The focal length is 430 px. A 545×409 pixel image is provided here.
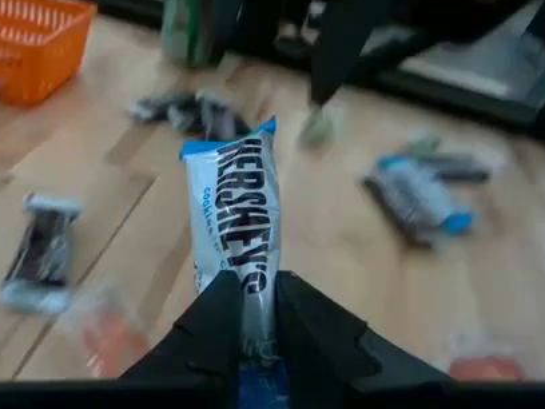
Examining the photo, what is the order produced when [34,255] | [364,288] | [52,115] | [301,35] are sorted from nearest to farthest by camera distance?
[34,255], [364,288], [52,115], [301,35]

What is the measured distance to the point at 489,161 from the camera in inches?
18.04

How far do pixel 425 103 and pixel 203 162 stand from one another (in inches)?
17.93

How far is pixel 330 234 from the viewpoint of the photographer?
0.980ft

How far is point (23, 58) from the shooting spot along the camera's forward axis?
0.29m

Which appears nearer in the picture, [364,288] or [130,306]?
[130,306]

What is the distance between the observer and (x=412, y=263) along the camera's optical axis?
29.7 centimetres

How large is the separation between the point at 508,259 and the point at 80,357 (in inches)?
11.59

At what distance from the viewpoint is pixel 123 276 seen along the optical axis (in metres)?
0.22

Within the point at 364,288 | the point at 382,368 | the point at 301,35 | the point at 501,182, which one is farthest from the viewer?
the point at 301,35

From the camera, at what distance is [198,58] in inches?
17.54

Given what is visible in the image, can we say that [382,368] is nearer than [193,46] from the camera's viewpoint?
Yes

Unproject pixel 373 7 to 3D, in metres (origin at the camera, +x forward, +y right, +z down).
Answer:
(0.141, 0.031, -0.061)

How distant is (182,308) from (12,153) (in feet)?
0.55

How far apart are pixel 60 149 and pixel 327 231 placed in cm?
19.6

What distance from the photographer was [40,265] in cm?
20.1

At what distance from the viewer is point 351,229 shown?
1.015ft

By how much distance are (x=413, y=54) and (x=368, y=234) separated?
277 millimetres

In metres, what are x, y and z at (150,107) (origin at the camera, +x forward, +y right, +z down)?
(0.360, -0.105, -0.082)

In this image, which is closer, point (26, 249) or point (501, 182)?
point (26, 249)

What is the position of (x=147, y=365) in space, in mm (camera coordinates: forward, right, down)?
(60, -18, 23)

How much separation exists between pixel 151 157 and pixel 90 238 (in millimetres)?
96

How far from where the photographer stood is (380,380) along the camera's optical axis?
0.06 m
